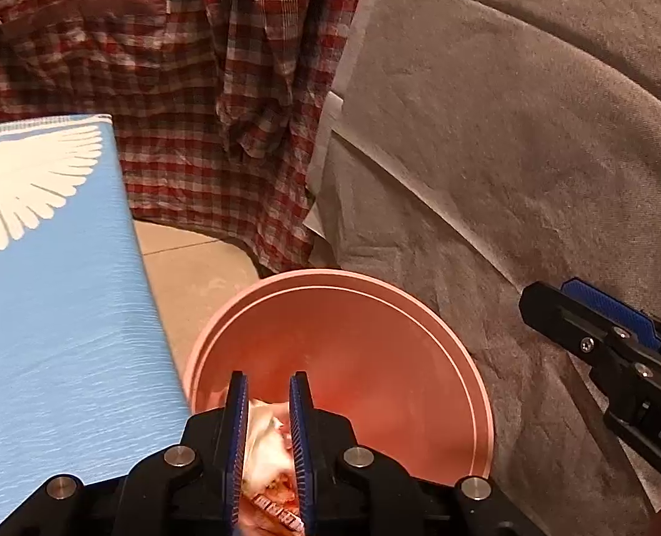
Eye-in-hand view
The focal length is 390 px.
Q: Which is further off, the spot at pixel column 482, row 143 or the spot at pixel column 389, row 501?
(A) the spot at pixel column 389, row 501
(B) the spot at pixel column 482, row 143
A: B
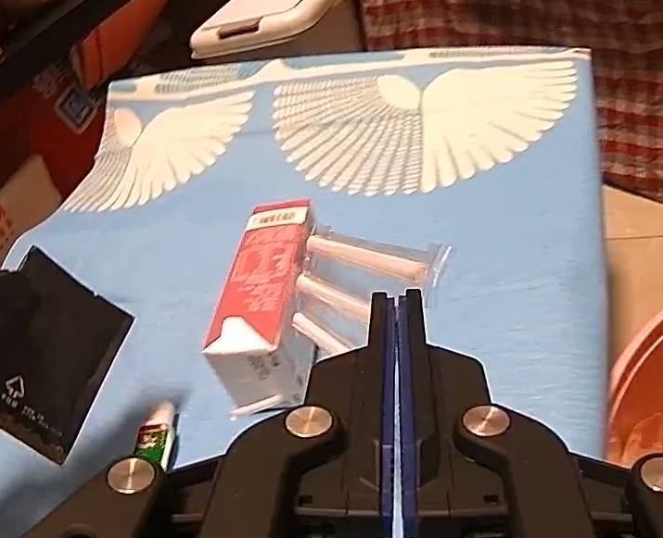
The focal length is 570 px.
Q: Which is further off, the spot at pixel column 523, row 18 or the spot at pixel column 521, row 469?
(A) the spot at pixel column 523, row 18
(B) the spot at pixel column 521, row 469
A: A
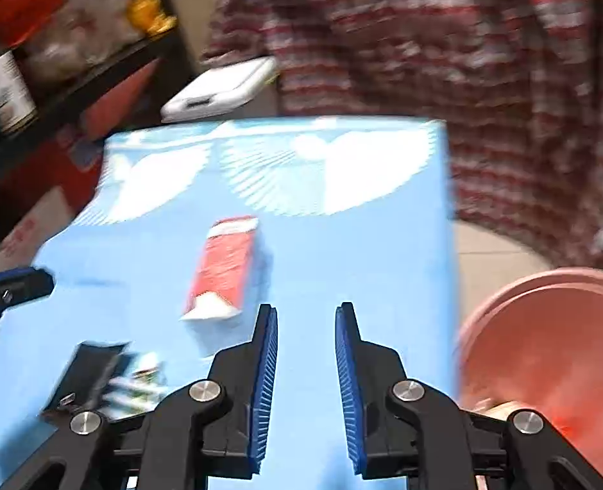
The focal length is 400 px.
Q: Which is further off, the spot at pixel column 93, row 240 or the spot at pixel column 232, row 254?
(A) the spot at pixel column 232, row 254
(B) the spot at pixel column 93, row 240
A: B
